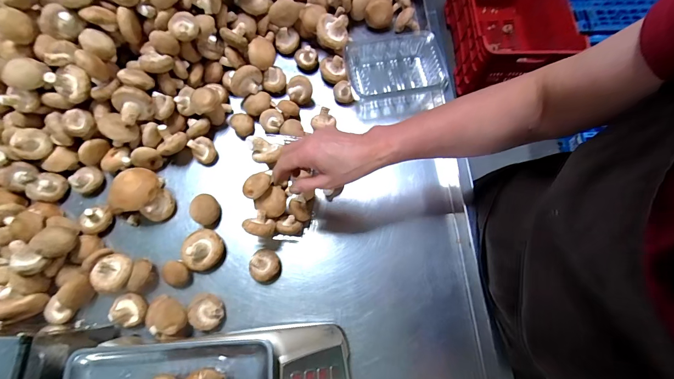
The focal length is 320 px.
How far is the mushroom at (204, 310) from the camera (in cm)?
48.1
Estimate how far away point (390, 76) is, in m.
0.592
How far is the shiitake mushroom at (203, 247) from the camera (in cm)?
50.1
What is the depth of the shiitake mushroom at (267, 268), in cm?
50.4
